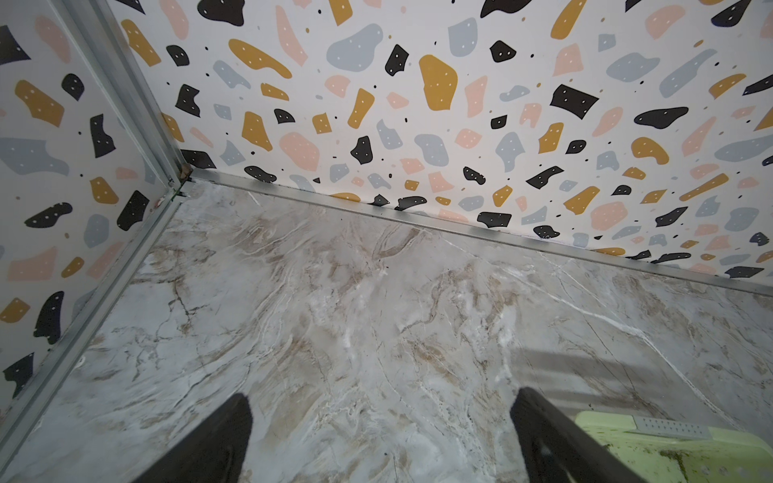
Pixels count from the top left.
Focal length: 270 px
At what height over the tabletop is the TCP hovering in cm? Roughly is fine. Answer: I'd estimate 22 cm.
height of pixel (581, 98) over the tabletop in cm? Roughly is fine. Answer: It's 20 cm up.
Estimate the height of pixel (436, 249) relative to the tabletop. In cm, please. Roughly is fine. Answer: It's 0 cm up.
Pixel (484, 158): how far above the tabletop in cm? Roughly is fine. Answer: Its height is 11 cm.
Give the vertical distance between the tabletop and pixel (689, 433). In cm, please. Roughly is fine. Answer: Its height is 8 cm.
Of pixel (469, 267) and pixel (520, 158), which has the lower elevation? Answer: Pixel (469, 267) is lower.
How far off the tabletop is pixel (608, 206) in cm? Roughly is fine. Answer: Its height is 7 cm.
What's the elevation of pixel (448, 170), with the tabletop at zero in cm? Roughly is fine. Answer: It's 8 cm up.
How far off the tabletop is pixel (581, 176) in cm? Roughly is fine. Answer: It's 11 cm up.
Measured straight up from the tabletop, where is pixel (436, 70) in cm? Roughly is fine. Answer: Its height is 19 cm.
